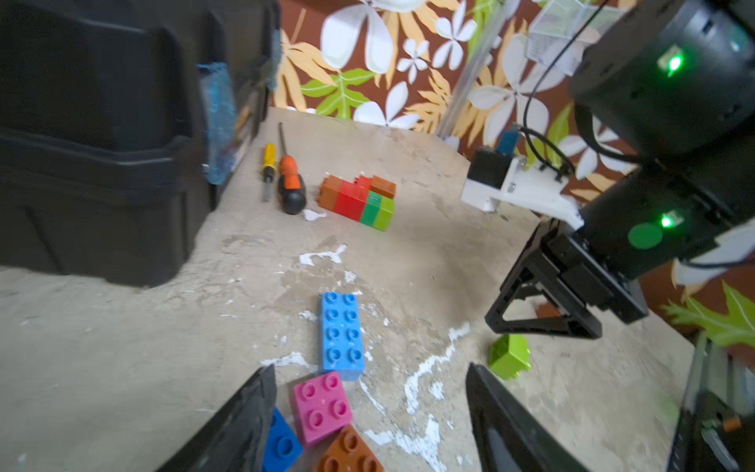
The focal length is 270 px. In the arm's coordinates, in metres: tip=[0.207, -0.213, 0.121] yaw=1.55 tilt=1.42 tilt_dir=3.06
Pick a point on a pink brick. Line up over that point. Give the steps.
Pink brick: at (323, 410)
Where the gripper would land: (318, 463)
Offset right in the picture: about -0.001 m
Offset up in the picture: about 0.026 m
Picture right, in the arm's axes = (cos(yaw), sin(yaw)) = (cos(1.55), sin(1.55)) = (0.021, 1.000)
Picture up, in the arm's axes = (-sin(yaw), cos(yaw)) = (-1.000, 0.021)
Move = offset right * picture right + offset up * picture up = -0.001 * (0.021, 1.000) + 0.026 * (-1.000, 0.021) = (-0.026, 0.000) m
New position = tip + move = (0.207, -0.213) + (-0.026, 0.000) = (0.181, -0.213) m
Length of the move = sqrt((-0.026)^2 + 0.000^2) = 0.026 m
Already lined up (within 0.02 m)? 0.026 >= 0.02, so no
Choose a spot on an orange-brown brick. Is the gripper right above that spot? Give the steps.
Orange-brown brick: at (350, 454)
Where the gripper would land: (318, 463)
Offset right in the picture: about 0.018 m
Offset up in the picture: about 0.006 m
Picture right, in the arm's axes = (cos(yaw), sin(yaw)) = (cos(1.55), sin(1.55)) = (0.021, 1.000)
Picture up, in the arm's axes = (-sin(yaw), cos(yaw)) = (-1.000, 0.021)
Move = offset right * picture right + offset up * picture up = 0.018 * (0.021, 1.000) + 0.006 * (-1.000, 0.021) = (-0.006, 0.018) m
New position = tip + move = (0.207, -0.213) + (-0.006, 0.018) = (0.201, -0.195) m
Length of the move = sqrt((-0.006)^2 + 0.018^2) = 0.019 m
Lined up (within 0.02 m)? 0.019 < 0.02, so yes
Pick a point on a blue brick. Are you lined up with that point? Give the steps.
Blue brick: at (342, 356)
Where the gripper would land: (318, 463)
Offset right in the picture: about 0.008 m
Offset up in the picture: about 0.060 m
Picture right, in the arm's axes = (cos(yaw), sin(yaw)) = (cos(1.55), sin(1.55)) = (0.021, 1.000)
Picture up, in the arm's axes = (-sin(yaw), cos(yaw)) = (-1.000, 0.021)
Move = offset right * picture right + offset up * picture up = 0.008 * (0.021, 1.000) + 0.060 * (-1.000, 0.021) = (-0.060, 0.009) m
New position = tip + move = (0.207, -0.213) + (-0.060, 0.009) = (0.147, -0.204) m
Length of the move = sqrt((-0.060)^2 + 0.009^2) = 0.061 m
Lined up (within 0.02 m)? 0.061 >= 0.02, so no
